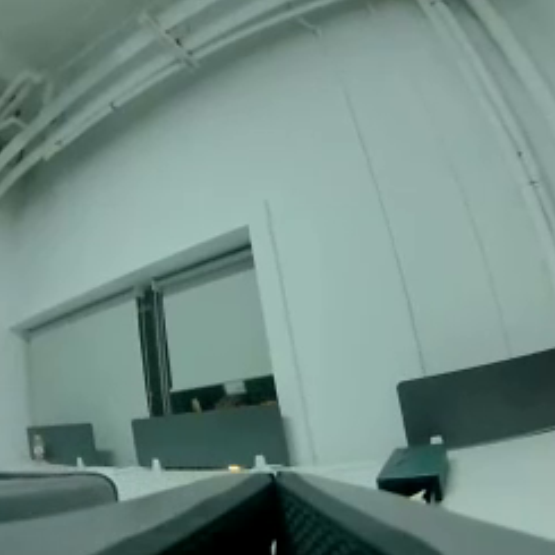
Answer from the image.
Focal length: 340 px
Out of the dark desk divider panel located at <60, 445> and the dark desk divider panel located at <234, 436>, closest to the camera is the dark desk divider panel located at <234, 436>.
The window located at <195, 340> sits 175 cm from the camera.
